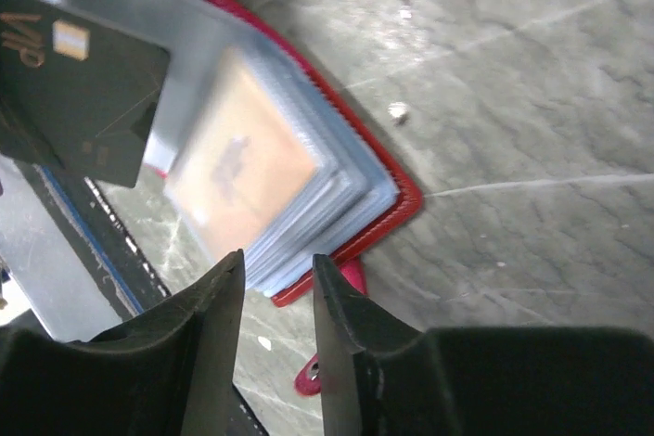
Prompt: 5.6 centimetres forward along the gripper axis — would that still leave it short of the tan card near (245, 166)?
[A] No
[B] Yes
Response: A

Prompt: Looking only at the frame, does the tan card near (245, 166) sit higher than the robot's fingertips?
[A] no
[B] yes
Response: B

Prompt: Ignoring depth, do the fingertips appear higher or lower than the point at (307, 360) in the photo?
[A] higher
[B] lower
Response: A

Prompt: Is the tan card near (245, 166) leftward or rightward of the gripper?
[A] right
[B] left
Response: B

